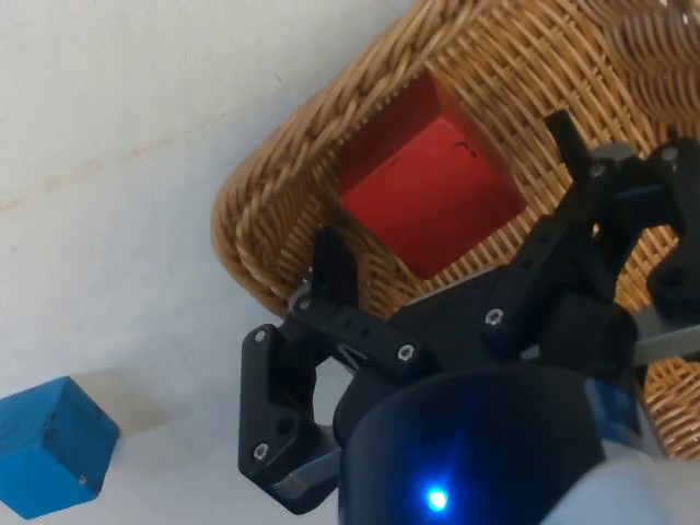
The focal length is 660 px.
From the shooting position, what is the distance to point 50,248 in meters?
0.32

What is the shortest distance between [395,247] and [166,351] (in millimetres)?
174

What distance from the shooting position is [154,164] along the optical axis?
29.7 centimetres

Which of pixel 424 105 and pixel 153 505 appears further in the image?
pixel 153 505

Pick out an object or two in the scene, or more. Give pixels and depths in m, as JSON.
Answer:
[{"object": "red block", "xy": [427, 181], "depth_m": 0.231}, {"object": "basket", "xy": [260, 211], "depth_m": 0.247}]

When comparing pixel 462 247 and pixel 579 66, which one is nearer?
pixel 462 247

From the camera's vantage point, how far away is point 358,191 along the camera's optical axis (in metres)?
0.23

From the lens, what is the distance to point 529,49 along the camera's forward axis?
26.1cm

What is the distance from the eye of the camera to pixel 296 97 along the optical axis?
280mm

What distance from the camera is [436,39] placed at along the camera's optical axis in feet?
0.69

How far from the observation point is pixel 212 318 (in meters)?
0.35

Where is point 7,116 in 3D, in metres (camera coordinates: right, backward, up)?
(-0.145, -0.282, 0.066)

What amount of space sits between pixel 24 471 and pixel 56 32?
21.9 centimetres

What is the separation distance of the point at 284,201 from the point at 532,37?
0.12m

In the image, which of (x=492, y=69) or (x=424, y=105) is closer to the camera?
(x=424, y=105)

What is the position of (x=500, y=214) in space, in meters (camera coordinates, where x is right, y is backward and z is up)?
(0.053, -0.239, 0.021)

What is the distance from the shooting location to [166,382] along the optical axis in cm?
37.8

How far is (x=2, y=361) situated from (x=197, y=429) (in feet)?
0.37
